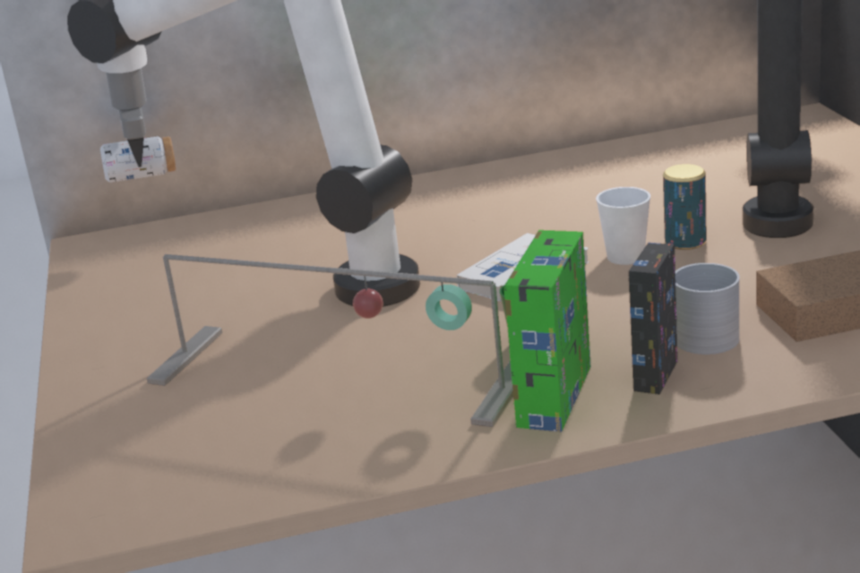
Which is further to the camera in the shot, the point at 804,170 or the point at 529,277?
the point at 804,170

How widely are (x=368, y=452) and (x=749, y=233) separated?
0.808 meters

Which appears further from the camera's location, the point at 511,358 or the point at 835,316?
the point at 835,316

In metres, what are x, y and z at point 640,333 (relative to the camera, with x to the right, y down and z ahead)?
(0.266, 0.060, 1.686)

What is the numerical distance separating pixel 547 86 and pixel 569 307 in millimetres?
943

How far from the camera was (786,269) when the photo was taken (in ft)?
6.171

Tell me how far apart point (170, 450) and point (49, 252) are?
0.785m

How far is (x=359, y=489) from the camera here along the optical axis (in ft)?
5.219

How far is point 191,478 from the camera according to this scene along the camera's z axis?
5.413 feet

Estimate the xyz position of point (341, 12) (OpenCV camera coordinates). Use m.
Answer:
(-0.127, -0.394, 1.910)

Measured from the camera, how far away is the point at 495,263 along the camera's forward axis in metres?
2.067

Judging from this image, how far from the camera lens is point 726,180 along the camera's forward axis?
234.0 cm

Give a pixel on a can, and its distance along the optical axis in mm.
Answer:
(684, 206), 2063 mm

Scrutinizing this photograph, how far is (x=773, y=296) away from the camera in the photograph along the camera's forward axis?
72.61 inches

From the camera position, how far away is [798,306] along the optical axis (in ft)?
5.833

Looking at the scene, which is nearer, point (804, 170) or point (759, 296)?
point (759, 296)

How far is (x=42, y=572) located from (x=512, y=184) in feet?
3.939

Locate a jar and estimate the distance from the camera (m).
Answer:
[126,163], 2.209 m

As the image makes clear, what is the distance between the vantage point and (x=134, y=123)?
2.144 meters
